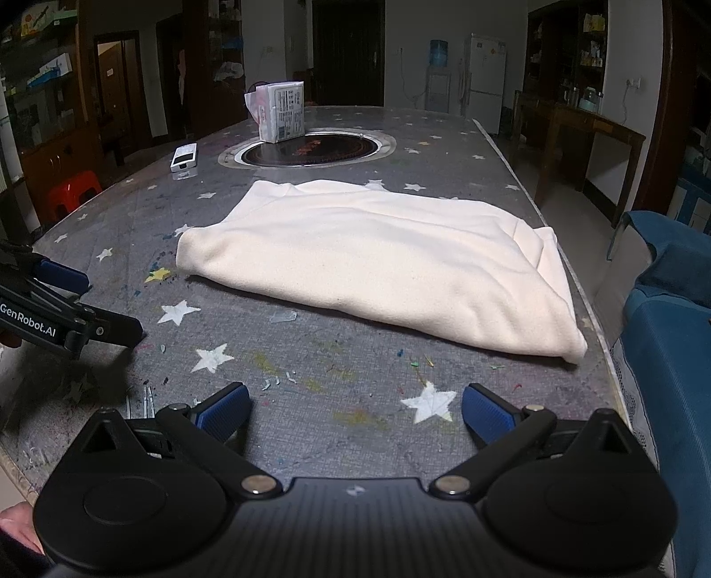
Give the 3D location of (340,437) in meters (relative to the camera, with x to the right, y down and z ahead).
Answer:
(-0.007, 0.058, 0.141)

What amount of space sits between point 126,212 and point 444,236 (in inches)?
15.45

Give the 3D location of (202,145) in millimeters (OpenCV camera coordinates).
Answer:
(-338, -358, 611)

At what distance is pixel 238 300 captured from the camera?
21.1 centimetres

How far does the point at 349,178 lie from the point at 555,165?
3458 millimetres

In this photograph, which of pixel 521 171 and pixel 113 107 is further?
pixel 113 107

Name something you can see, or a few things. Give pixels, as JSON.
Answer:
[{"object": "red stool", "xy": [71, 191]}]

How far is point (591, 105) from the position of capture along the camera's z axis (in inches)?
67.87

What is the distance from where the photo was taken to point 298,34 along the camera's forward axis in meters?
3.271

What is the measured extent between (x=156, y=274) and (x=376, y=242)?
0.590 feet

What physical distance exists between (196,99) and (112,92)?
4.827 ft

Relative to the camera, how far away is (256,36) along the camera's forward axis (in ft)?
9.737

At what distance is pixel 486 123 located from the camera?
370.0cm

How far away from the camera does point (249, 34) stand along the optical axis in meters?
2.944

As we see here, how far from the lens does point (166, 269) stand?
241 mm

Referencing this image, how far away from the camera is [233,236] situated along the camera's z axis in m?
0.219

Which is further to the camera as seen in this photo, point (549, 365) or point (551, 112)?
point (551, 112)
